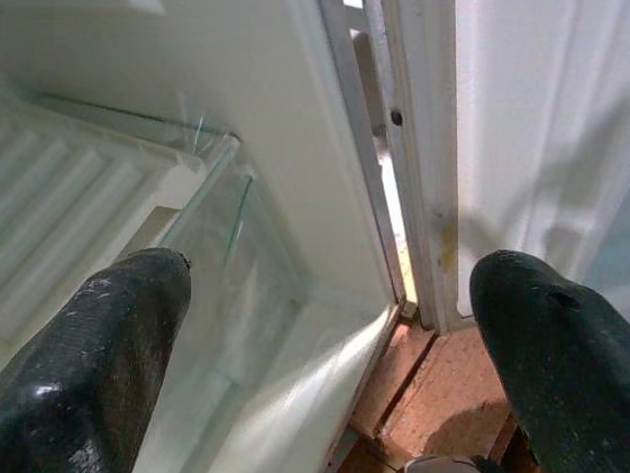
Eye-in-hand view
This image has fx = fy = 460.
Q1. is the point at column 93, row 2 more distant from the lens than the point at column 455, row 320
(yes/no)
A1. No

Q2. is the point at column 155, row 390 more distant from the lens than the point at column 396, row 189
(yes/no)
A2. No

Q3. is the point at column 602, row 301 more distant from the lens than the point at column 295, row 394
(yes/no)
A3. No

